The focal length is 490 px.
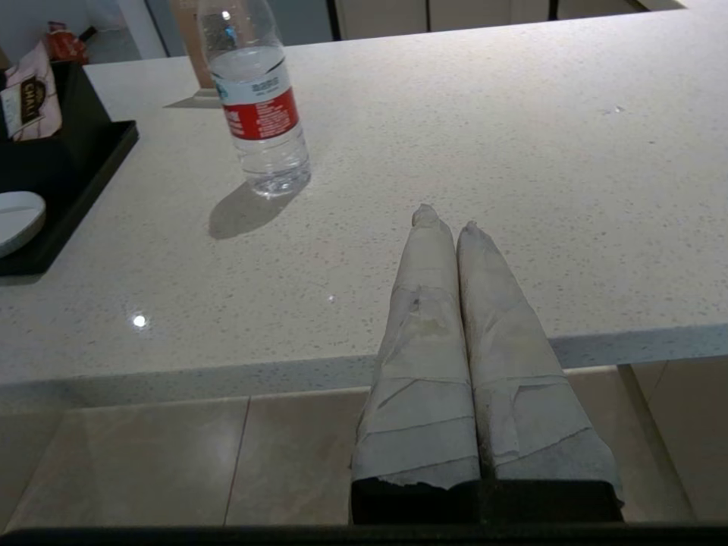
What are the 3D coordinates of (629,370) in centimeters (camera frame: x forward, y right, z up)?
(121.1, 70.2, -25.7)

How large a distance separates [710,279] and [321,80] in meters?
0.522

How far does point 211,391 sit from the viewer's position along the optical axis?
0.358 meters

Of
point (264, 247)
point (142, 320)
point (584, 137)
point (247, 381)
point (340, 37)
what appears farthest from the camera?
point (340, 37)

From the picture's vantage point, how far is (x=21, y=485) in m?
1.247

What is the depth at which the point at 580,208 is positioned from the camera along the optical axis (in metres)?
0.404

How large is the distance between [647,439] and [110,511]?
1.295 metres

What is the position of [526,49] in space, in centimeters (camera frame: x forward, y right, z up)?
(65.2, 22.6, 30.9)

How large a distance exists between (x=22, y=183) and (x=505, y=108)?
0.507m

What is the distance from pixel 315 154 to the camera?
0.528 m

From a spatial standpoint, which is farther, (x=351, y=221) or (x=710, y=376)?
(x=710, y=376)

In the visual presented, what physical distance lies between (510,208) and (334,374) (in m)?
0.209

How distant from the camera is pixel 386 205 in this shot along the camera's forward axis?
44.7 cm

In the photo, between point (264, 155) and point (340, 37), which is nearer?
point (264, 155)

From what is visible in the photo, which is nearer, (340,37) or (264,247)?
(264,247)

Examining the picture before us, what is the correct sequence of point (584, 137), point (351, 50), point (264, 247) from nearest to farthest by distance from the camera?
point (264, 247) → point (584, 137) → point (351, 50)

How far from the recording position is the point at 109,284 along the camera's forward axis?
42.2 cm

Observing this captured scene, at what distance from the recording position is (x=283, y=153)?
456mm

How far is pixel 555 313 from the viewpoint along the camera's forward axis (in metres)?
0.330

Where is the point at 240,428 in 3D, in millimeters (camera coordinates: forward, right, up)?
(1308, -317, -407)

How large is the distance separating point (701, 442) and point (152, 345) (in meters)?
0.991

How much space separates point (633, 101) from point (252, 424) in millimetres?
1151

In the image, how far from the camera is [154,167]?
55.3 cm
